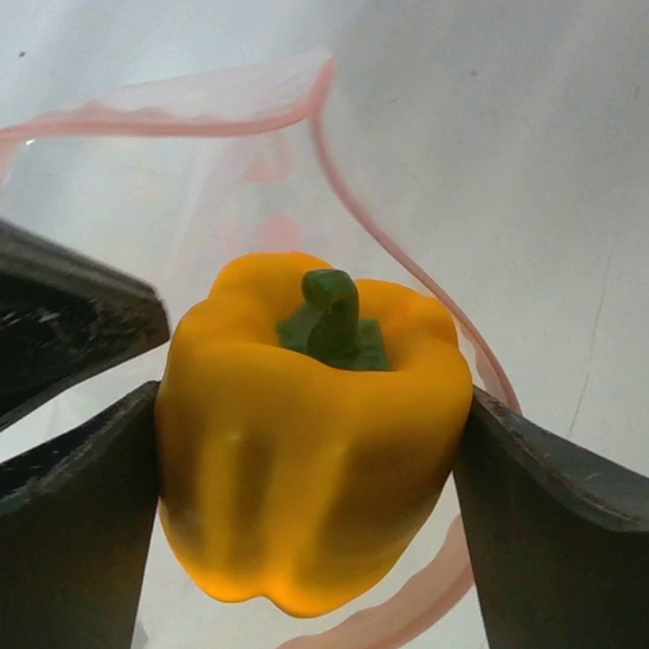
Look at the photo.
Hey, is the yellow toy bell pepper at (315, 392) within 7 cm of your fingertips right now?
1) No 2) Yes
2
